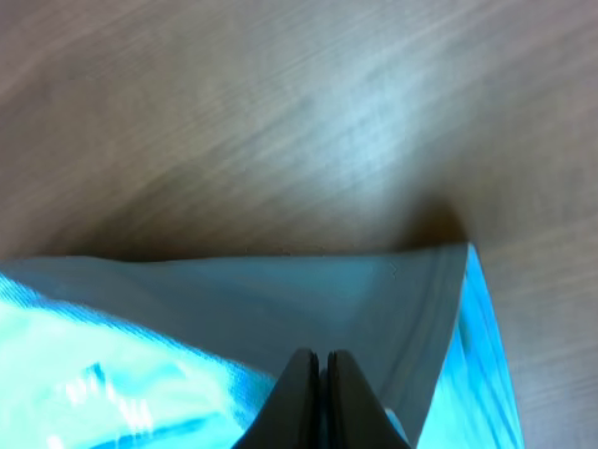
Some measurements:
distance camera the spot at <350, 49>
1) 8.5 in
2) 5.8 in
1
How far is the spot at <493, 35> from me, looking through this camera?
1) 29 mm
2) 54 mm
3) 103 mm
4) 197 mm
4
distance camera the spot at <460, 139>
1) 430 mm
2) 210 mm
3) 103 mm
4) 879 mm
2
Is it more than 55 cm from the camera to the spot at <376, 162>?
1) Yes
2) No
2
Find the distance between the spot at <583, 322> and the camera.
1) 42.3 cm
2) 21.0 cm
2
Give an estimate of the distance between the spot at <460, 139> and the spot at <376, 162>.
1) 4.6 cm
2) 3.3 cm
1
